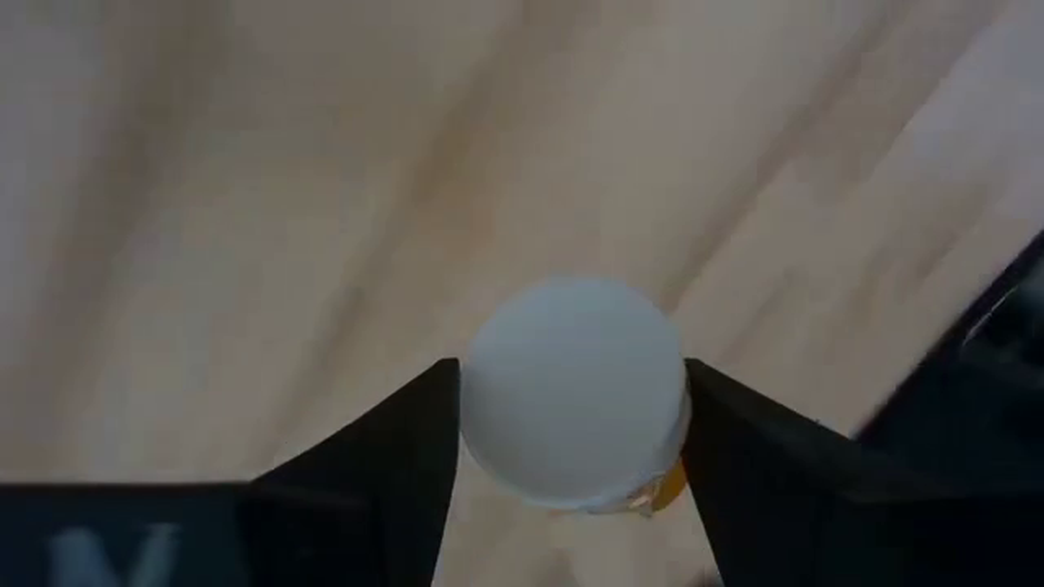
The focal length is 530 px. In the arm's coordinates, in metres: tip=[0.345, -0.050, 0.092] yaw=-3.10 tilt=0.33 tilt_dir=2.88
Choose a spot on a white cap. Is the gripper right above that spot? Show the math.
White cap: pixel (575, 366)
Where the gripper would land: (574, 390)
Gap right in the image ~ -0.004 m
Gap up in the image ~ 0.011 m
Image right, in the arm's axes = (cos(yaw), sin(yaw)) = (cos(-3.10), sin(-3.10)) = (-0.999, -0.042)
Image up, in the arm's axes = (-sin(yaw), cos(yaw)) = (0.042, -0.999)
Move = gap right * image right + gap up * image up = -0.004 * (-0.999, -0.042) + 0.011 * (0.042, -0.999) = (0.004, -0.011) m
Goal = tip + move = (0.345, -0.050) + (0.004, -0.011) = (0.349, -0.061) m
Distance to move = sqrt(0.004**2 + (-0.011)**2) = 0.012 m
Lined up (within 0.02 m)? 0.012 < 0.02, so yes
